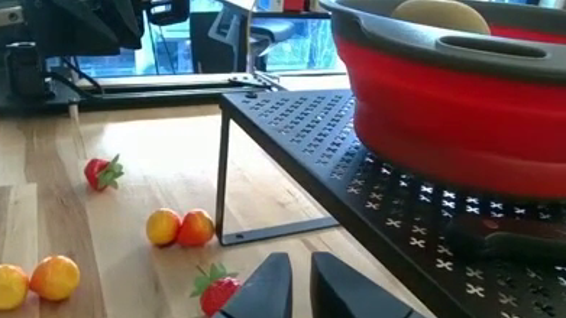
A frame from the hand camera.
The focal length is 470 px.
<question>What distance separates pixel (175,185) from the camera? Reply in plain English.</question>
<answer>In camera coordinates, pixel (175,185) has a depth of 50.9 cm.</answer>
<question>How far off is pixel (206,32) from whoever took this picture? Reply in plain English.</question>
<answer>Pixel (206,32) sits 351.7 cm from the camera.</answer>
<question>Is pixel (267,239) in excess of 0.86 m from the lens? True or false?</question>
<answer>False.</answer>
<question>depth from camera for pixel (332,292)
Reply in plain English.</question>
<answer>Pixel (332,292) is at a depth of 8.3 cm.</answer>
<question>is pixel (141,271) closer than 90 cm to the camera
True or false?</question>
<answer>True.</answer>
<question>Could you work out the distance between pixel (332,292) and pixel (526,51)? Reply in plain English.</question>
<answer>Straight-line distance, pixel (332,292) to pixel (526,51): 13.7 cm.</answer>
